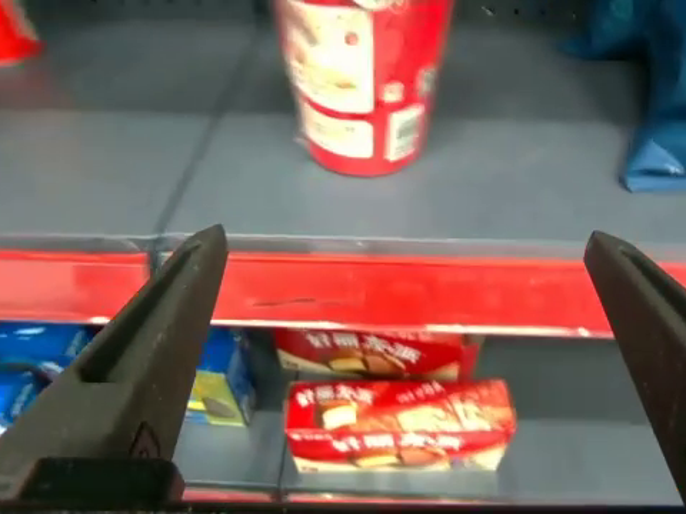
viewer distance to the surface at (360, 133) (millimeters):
251
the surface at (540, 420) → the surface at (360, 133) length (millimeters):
518
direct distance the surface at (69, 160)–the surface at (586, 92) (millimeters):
364
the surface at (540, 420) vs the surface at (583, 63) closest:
surface at (583, 63)
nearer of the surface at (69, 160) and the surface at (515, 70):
surface at (69, 160)
